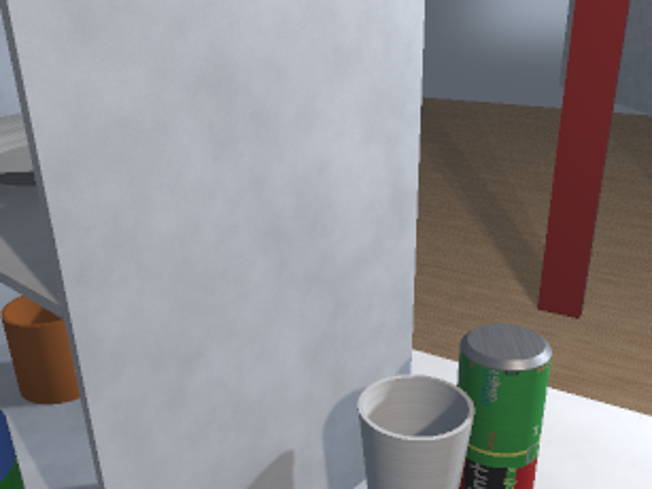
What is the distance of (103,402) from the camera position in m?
0.33

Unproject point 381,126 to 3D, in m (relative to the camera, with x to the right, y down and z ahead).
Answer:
(0.032, -0.068, 0.434)

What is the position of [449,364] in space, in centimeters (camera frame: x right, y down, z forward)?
(11.3, 11.1, 66.5)

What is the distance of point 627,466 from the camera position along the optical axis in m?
0.53

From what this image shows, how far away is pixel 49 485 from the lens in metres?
0.51

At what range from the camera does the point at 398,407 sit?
1.490 feet

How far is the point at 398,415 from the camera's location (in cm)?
45.6

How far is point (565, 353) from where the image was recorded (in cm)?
196.6

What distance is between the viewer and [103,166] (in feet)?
0.99

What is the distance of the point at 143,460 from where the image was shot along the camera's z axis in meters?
0.35

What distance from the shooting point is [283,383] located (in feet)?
1.38

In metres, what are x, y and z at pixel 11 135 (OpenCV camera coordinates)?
(-0.247, -0.085, 0.569)
